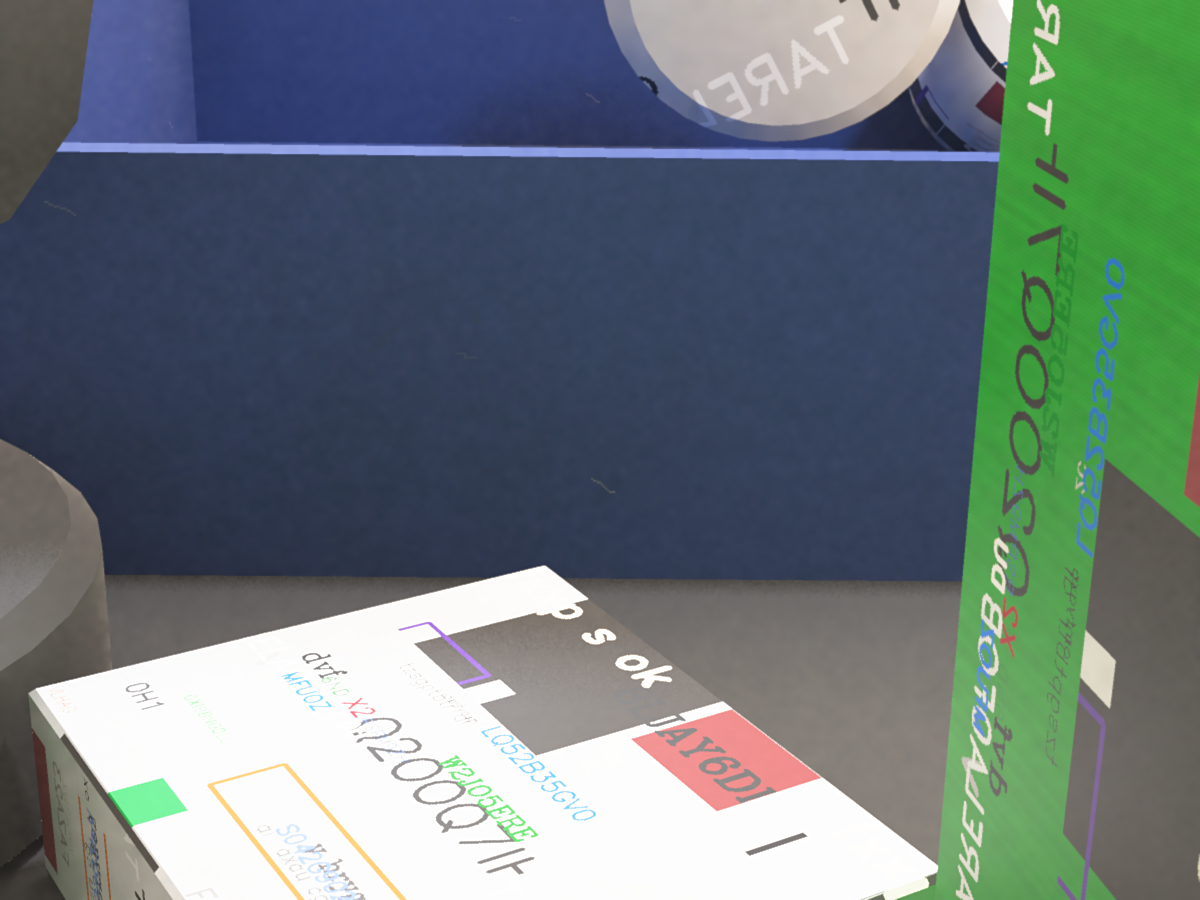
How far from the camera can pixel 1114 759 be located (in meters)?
0.175

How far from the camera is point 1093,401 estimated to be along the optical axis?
174 mm

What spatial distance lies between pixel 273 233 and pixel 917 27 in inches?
7.94

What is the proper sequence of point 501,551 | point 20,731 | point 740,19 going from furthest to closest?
1. point 740,19
2. point 501,551
3. point 20,731

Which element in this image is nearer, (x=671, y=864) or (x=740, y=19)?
(x=671, y=864)

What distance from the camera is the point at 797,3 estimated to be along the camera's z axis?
0.483m

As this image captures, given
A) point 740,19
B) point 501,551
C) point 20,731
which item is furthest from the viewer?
point 740,19

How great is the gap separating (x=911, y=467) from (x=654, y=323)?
51 mm

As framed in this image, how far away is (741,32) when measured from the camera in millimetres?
486

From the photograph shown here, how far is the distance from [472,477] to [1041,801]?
0.182 meters

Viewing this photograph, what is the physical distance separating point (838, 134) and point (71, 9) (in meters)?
0.378

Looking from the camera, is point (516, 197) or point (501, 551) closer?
point (516, 197)

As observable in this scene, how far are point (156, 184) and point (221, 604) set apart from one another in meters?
0.071

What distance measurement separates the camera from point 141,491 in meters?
0.359

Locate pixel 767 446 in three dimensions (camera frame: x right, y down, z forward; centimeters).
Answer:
(2.8, -0.1, 35.7)

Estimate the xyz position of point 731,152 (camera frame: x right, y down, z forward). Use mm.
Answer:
(21, -48, 342)

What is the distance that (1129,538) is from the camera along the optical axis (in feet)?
0.555

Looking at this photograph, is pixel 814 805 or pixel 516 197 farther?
pixel 516 197

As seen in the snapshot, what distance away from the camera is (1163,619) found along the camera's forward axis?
16.5cm

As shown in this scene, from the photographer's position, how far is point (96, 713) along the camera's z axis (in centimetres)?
26.4

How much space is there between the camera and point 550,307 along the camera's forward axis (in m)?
0.347

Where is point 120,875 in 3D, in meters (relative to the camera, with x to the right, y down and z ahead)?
(-0.056, 0.050, 0.246)

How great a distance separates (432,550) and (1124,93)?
216mm
